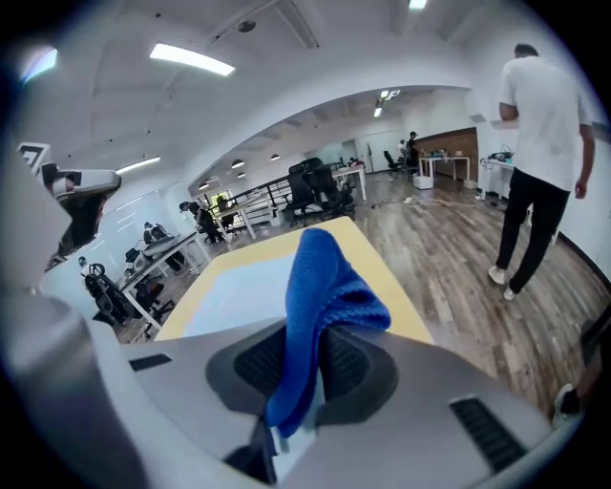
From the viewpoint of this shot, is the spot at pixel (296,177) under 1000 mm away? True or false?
False
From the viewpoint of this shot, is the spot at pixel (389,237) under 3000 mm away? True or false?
True
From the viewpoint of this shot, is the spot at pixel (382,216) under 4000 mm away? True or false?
True
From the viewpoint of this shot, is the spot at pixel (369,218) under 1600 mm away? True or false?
False
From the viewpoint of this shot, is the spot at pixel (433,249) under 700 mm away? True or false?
False
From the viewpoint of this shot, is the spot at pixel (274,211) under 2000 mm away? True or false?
False
